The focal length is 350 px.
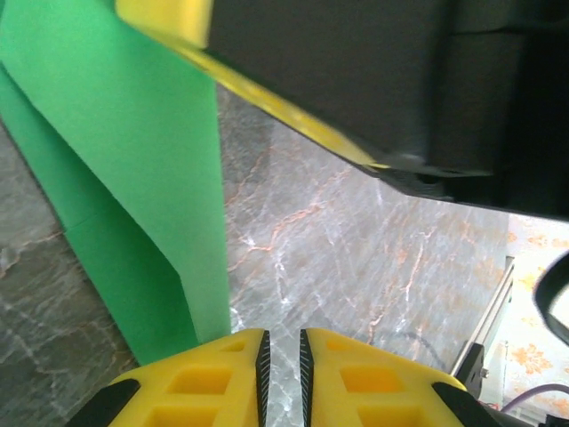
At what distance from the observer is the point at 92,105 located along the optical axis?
7.4 cm

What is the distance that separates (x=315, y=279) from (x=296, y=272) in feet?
0.045

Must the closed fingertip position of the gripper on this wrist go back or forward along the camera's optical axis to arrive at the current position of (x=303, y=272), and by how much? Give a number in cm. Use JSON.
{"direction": "forward", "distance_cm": 4.4}

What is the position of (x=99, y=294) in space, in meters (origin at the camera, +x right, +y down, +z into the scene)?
(-0.042, 0.018, 0.080)

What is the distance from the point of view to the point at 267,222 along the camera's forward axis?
0.119 metres

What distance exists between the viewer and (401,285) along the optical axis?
0.214m

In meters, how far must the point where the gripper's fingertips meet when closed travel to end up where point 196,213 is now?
0.042

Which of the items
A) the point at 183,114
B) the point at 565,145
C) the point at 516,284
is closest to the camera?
the point at 565,145

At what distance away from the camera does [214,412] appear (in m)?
0.056

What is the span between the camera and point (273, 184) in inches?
4.67

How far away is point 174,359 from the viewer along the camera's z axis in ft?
0.236

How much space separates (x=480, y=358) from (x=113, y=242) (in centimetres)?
44.2

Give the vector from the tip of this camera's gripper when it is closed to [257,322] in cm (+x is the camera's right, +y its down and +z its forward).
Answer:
(-0.9, 0.3, 2.8)

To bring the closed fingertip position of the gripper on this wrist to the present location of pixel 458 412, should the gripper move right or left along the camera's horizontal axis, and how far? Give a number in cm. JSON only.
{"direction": "right", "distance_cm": 2.7}

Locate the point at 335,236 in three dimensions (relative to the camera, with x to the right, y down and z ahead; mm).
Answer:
(24, 9, 152)

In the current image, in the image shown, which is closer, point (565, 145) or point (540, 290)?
point (565, 145)

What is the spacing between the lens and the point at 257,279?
11.9cm

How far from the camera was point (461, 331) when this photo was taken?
0.347 m

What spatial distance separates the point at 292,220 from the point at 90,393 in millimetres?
79

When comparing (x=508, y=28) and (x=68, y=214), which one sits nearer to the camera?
(x=508, y=28)

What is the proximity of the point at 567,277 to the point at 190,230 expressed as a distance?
92 mm

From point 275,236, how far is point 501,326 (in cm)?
54.2

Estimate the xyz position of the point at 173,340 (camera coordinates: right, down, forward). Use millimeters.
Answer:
(-29, 34, 94)

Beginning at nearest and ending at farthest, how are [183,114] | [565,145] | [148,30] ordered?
[565,145]
[148,30]
[183,114]

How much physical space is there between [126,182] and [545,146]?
0.079 meters

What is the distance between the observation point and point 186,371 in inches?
2.76
